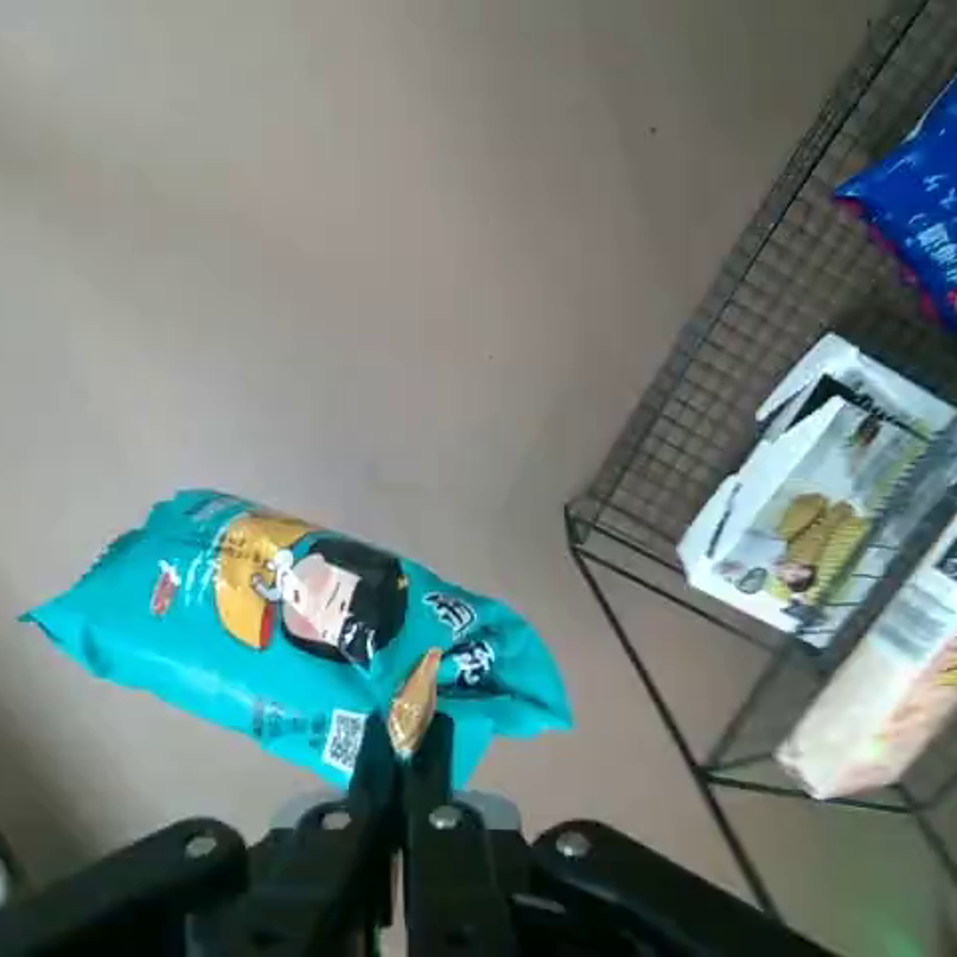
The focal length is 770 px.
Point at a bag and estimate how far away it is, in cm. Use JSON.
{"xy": [268, 623], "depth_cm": 15.1}
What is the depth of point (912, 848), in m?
0.558
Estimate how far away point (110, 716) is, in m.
0.585
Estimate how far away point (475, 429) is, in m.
0.485
